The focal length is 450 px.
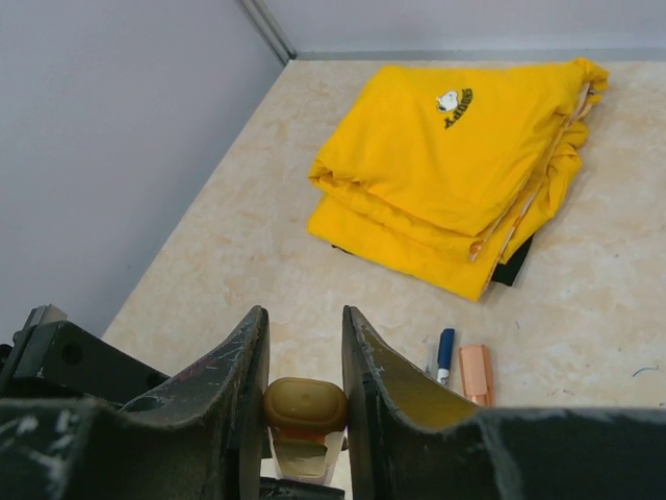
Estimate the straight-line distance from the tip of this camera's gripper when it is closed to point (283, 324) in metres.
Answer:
0.43

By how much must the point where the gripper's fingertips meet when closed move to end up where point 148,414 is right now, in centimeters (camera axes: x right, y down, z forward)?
(-1.9, 0.3, -8.4)

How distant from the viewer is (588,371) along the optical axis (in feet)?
1.28

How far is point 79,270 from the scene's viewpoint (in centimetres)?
72.6

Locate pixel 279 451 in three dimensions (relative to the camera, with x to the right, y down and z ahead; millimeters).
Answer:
(-16, 61, 136)

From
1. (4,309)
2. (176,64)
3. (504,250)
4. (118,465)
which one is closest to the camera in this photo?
(118,465)

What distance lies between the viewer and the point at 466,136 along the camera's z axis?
51.0cm

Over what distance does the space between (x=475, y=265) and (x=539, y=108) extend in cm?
17.5

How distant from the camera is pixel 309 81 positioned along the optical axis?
2.631 ft

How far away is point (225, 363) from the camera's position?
9.4 cm

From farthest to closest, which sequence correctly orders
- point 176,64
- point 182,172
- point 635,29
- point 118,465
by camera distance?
point 182,172 > point 176,64 > point 635,29 > point 118,465

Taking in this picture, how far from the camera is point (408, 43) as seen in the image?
72.1 cm

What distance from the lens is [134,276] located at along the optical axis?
0.80 metres

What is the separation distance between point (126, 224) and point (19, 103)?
23.7cm

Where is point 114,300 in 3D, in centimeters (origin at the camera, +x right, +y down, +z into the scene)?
(-38.7, 8.9, 78.4)

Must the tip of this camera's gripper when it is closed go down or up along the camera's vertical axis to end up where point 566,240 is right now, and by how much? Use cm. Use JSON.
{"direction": "up", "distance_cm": 3.1}

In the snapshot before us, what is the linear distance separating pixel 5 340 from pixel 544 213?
0.77 meters

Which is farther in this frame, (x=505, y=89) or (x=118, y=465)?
(x=505, y=89)

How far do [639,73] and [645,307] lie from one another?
28.1 cm

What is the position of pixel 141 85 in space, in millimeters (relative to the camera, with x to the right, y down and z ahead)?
(-314, -268, 724)

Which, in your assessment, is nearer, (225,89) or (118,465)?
(118,465)

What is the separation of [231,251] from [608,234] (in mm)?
483

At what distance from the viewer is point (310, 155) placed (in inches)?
27.54

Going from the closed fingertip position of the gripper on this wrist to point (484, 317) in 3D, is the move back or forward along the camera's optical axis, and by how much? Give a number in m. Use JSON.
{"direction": "forward", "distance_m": 0.304}

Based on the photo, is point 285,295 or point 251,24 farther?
point 251,24

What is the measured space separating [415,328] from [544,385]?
5.26 inches

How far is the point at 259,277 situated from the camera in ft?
2.05
